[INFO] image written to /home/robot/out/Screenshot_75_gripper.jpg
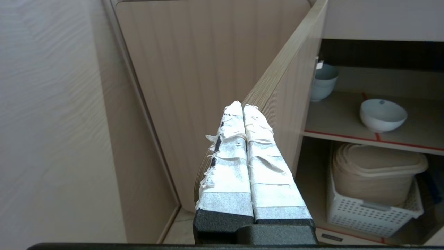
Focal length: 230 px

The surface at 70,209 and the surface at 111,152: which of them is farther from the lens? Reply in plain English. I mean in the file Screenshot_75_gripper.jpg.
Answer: The surface at 111,152, by depth.
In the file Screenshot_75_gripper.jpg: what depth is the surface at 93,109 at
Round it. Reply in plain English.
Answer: 51 cm.
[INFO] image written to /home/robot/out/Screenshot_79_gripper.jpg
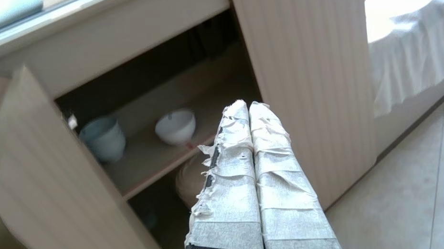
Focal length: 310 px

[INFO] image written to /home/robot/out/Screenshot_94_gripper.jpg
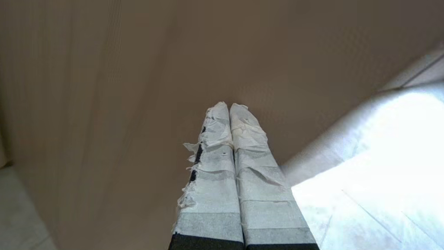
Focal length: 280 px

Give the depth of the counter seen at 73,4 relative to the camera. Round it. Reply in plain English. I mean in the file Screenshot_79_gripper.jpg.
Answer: I'd say 51 cm.
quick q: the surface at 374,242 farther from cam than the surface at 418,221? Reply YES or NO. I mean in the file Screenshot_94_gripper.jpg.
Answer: NO
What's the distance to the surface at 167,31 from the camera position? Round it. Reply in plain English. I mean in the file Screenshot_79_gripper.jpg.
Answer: I'd estimate 58 cm.
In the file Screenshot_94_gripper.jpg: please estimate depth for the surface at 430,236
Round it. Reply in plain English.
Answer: It's 135 cm away.
